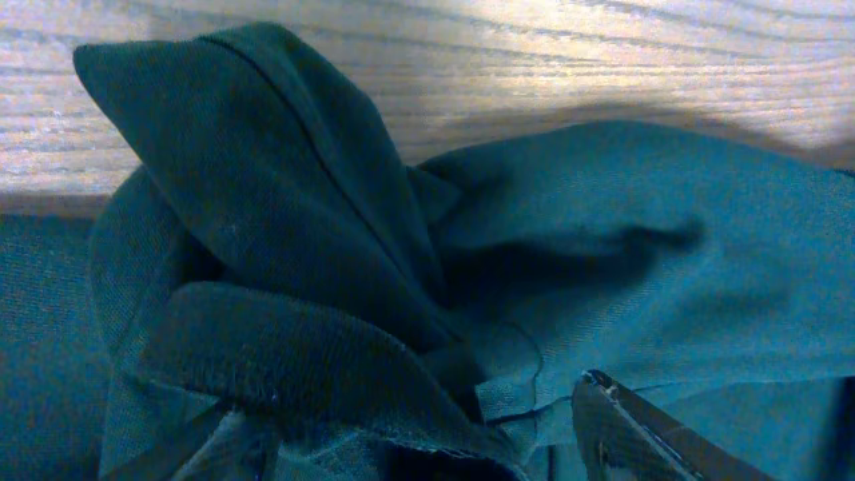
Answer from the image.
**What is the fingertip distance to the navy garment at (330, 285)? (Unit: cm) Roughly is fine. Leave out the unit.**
4

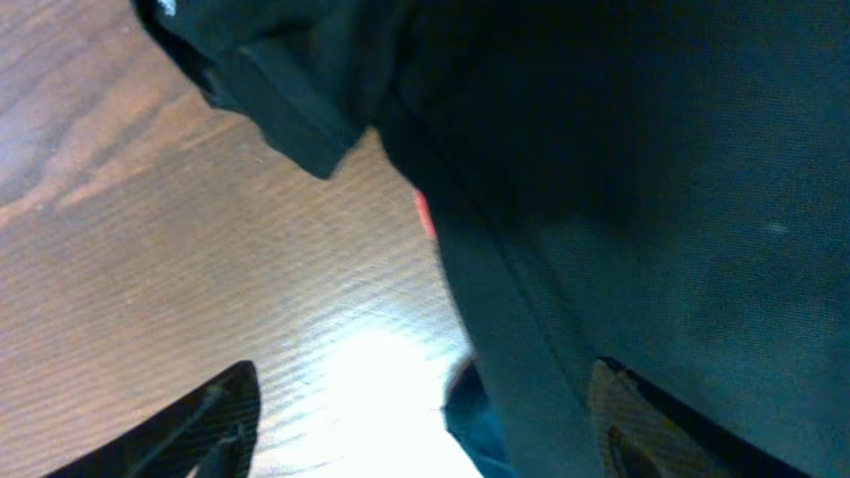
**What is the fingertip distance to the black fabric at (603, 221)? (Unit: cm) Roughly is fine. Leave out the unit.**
10

